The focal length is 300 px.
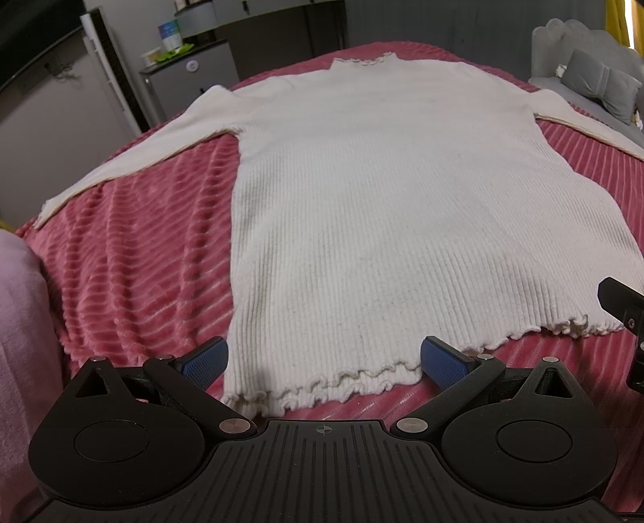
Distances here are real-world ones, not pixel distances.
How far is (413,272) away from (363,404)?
0.098m

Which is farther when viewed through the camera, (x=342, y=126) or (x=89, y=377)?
(x=342, y=126)

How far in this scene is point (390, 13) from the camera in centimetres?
105.2

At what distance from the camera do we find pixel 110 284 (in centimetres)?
23.5

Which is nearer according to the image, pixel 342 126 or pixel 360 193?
pixel 360 193

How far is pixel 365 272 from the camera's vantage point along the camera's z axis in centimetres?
22.3

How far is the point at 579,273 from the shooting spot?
0.187 m

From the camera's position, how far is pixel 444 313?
0.615 feet

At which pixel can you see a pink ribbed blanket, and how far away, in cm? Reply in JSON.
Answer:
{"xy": [133, 262], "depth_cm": 26.3}

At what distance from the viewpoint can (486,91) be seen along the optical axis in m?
0.357

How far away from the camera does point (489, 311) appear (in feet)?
0.580

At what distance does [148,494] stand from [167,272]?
249 millimetres

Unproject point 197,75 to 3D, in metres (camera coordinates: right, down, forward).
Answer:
(-0.556, -0.838, 1.039)

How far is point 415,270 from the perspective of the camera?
0.209m

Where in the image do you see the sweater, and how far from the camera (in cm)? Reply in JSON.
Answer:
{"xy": [402, 208], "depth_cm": 24.6}

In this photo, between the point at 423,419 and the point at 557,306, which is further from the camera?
the point at 557,306

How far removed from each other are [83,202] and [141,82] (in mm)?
1183

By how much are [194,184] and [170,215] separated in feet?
0.159

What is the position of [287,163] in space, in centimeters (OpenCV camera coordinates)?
(-3.9, -10.7, 29.9)
